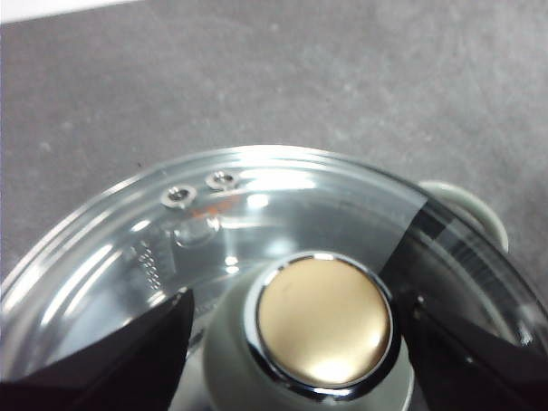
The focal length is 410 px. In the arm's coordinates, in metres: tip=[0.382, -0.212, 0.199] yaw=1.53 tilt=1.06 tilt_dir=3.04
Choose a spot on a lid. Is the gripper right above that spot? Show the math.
Lid: pixel (200, 222)
Where the gripper would land: (296, 300)
Gap right in the picture ≈ -0.045 m
Gap up in the picture ≈ 0.071 m
Picture right, in the arm's axes = (cos(yaw), sin(yaw)) = (cos(1.53), sin(1.53)) = (0.041, 0.999)
Picture up, in the arm's axes = (-sin(yaw), cos(yaw)) = (-0.999, 0.041)
Move = gap right × picture right + gap up × picture up = -0.045 × (0.041, 0.999) + 0.071 × (-0.999, 0.041) = (-0.073, -0.042) m
Goal = tip + move = (0.382, -0.212) + (-0.073, -0.042) = (0.309, -0.254) m
Distance to move = √((-0.073)² + (-0.042)²) = 0.084 m
Lined up (within 0.02 m)? 0.084 ≥ 0.02, so no
